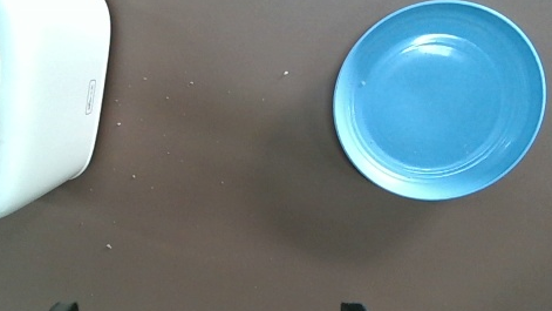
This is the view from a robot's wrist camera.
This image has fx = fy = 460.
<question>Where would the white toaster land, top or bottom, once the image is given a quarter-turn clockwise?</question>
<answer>Top.</answer>
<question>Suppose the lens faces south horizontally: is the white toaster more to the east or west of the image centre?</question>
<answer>East.</answer>
